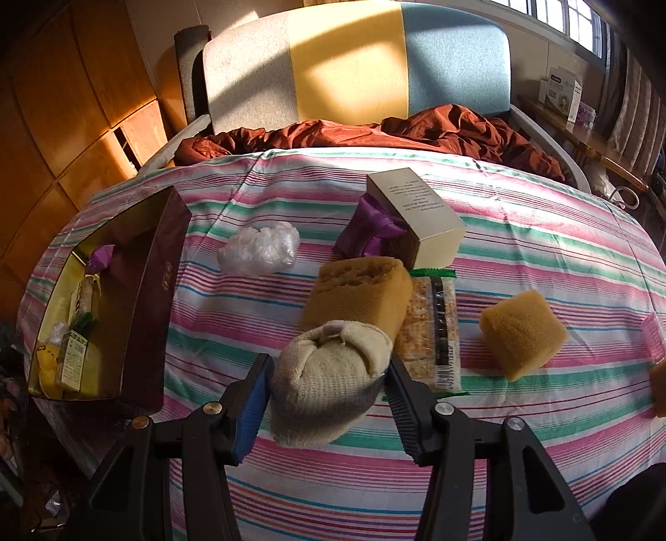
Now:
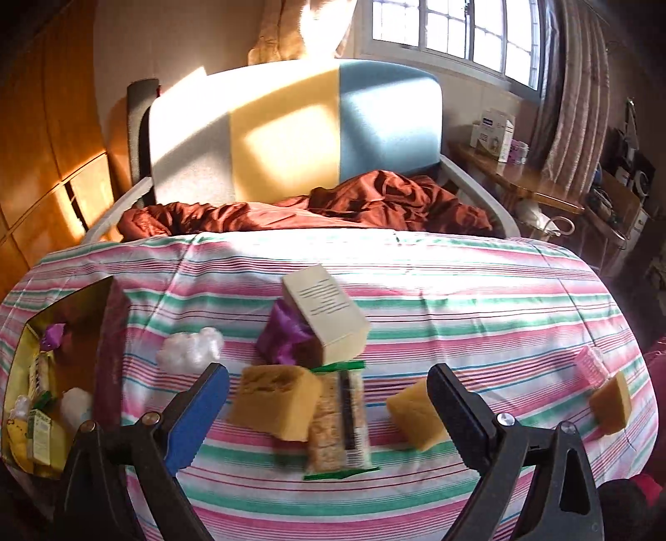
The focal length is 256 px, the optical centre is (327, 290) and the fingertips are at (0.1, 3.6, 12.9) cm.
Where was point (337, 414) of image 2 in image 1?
[428, 322]
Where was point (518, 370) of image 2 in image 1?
[595, 316]
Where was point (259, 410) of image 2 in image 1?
[341, 307]
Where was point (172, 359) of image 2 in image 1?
[237, 254]
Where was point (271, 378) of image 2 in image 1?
[357, 270]
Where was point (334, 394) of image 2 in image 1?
[425, 300]
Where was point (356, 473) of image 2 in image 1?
[444, 397]
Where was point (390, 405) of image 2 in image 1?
[485, 319]
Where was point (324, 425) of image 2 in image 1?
[413, 334]
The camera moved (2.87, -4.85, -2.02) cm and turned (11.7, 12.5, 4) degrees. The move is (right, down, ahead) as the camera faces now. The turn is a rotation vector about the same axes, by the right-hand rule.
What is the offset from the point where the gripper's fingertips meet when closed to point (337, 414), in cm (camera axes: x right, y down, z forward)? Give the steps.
In image 1: (428, 322)
Lens distortion: too large to triangulate
Estimated depth ~ 19.5 cm
Right of the camera ~ 0.8 cm
Down from the camera ~ 10.3 cm
Offset = (right, down, depth) - fingertips = (0.8, 10.3, 19.5) - (0.1, 3.6, 12.9) = (0.7, 6.7, 6.6) cm
Between the fingers? no
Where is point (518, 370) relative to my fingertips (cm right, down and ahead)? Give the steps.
In image 1: (595, 316)
Lens distortion: too large to triangulate
Estimated depth ~ 23.5 cm
Right of the camera ~ 23.0 cm
Down from the camera ~ 9.6 cm
Offset = (right, down, depth) - fingertips = (23.0, 9.6, 23.5) - (0.1, 3.6, 12.9) = (22.9, 6.0, 10.6) cm
Between the fingers? no
